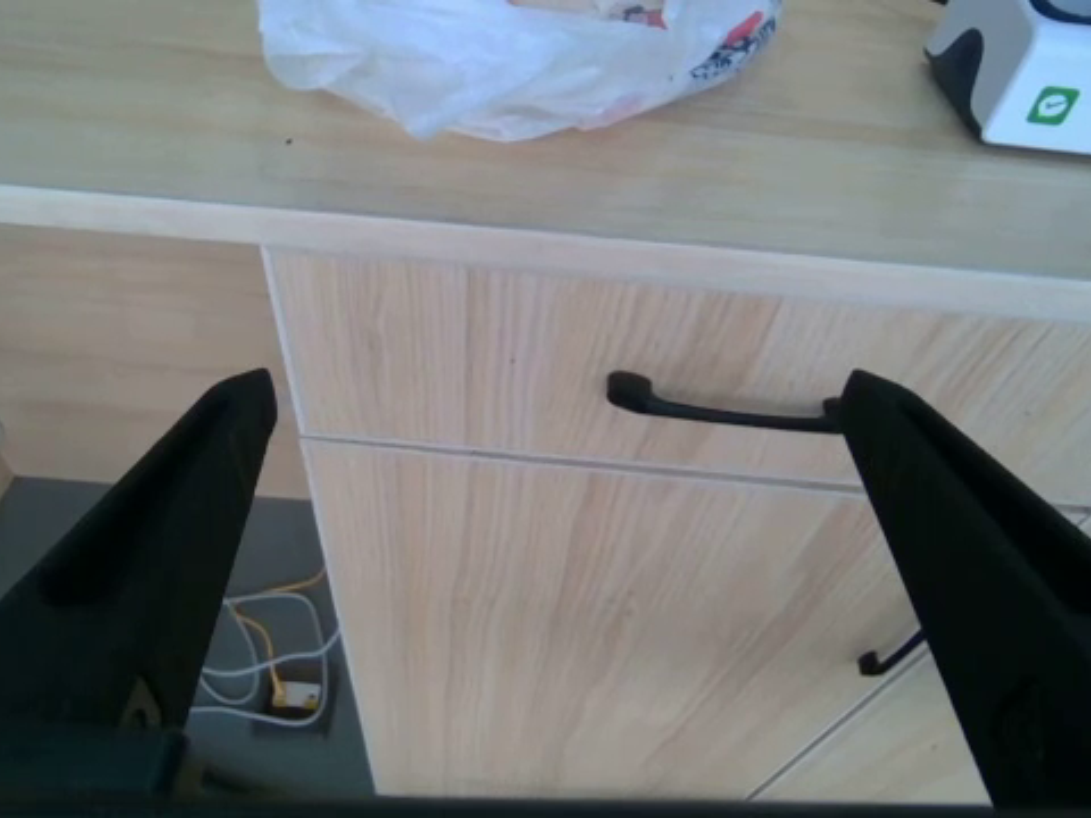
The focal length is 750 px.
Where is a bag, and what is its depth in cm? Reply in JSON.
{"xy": [501, 71], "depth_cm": 29.3}
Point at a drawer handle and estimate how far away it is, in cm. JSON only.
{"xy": [633, 396], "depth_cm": 35.2}
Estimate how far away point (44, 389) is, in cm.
111.8
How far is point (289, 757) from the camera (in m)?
1.054
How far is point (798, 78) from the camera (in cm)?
38.4
